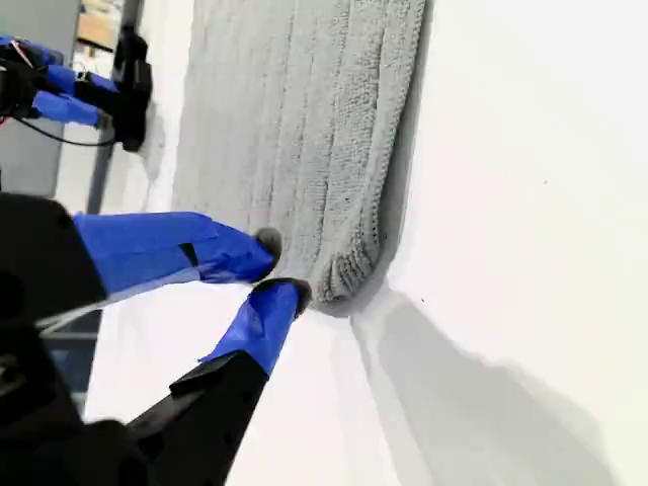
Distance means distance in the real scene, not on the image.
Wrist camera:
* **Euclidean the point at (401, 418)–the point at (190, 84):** 14 inches.
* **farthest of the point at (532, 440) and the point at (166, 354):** The point at (166, 354).
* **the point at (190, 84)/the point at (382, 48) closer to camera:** The point at (382, 48).
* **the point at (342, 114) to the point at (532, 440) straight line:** 5 inches.
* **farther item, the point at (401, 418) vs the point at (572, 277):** The point at (401, 418).
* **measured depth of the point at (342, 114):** 7 inches.
